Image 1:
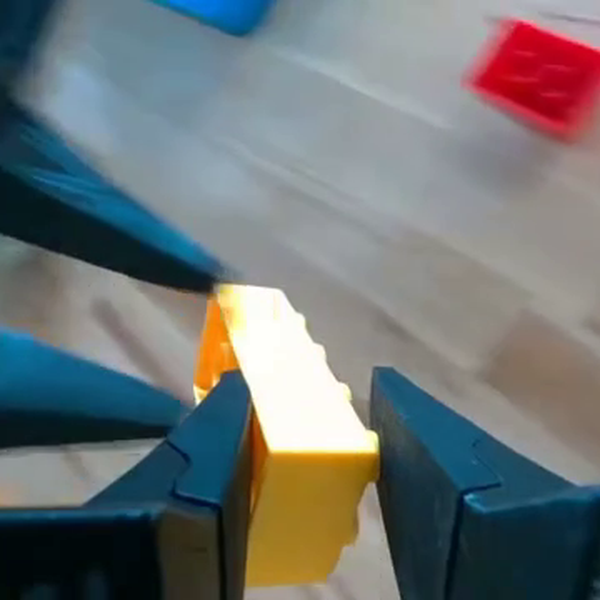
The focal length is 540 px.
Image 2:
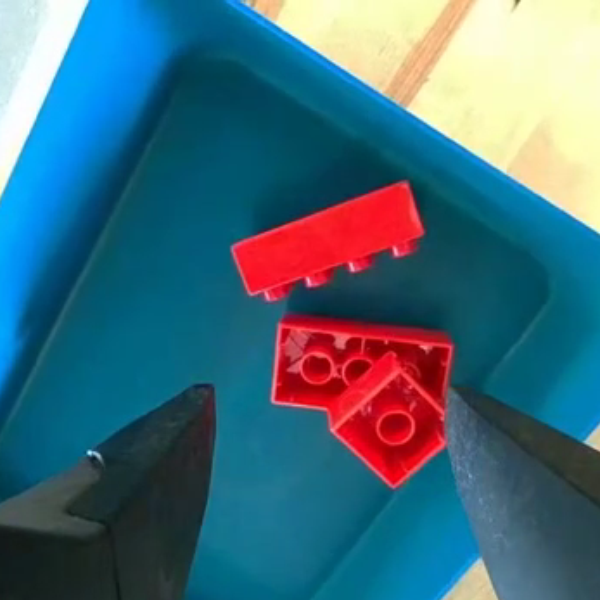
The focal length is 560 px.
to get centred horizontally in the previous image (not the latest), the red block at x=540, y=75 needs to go left.
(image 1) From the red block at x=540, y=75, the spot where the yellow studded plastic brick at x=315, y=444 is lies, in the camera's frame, 0.107 m left, 0.115 m down and 0.133 m back.
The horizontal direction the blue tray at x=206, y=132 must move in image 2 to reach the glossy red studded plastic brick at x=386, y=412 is right.
